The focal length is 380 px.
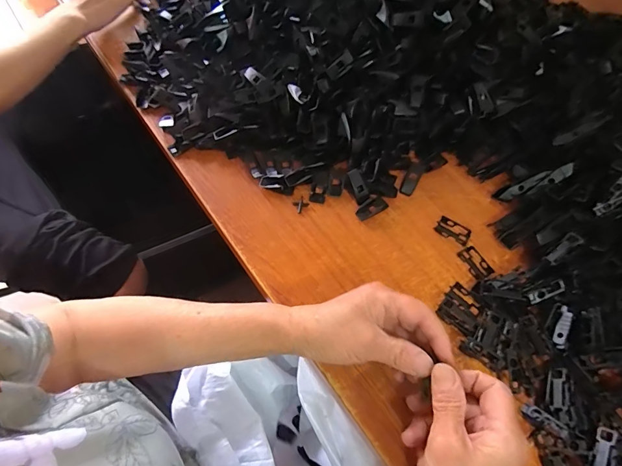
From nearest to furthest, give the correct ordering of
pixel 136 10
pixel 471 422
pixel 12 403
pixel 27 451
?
1. pixel 27 451
2. pixel 12 403
3. pixel 471 422
4. pixel 136 10

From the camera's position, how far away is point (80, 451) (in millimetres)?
229

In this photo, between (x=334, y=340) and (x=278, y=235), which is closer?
(x=334, y=340)

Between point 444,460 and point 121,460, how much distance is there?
0.219 meters

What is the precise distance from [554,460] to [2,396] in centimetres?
42.2

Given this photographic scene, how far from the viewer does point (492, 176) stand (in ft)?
1.553

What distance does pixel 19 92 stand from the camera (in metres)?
0.491

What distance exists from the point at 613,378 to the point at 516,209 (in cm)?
19.4

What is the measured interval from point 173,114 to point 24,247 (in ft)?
0.959

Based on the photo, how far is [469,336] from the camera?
37.6 cm

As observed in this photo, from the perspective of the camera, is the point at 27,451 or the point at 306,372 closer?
the point at 27,451

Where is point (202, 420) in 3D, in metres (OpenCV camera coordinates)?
(-0.118, 0.203, 0.408)

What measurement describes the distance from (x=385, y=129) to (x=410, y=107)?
0.137 ft

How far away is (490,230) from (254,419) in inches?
13.89

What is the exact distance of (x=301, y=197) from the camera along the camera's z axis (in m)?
0.451

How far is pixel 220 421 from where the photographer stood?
0.424 m

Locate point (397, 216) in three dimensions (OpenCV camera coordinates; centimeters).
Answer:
(10.2, -2.0, 44.7)

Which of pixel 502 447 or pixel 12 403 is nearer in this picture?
pixel 12 403

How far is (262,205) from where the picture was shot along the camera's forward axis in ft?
1.456

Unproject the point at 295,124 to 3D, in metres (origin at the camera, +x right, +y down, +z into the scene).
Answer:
(-0.019, -0.133, 0.463)

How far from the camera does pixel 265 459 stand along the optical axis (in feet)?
1.363

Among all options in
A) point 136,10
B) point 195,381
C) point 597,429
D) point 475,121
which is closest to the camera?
point 597,429

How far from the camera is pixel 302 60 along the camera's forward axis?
0.471 m
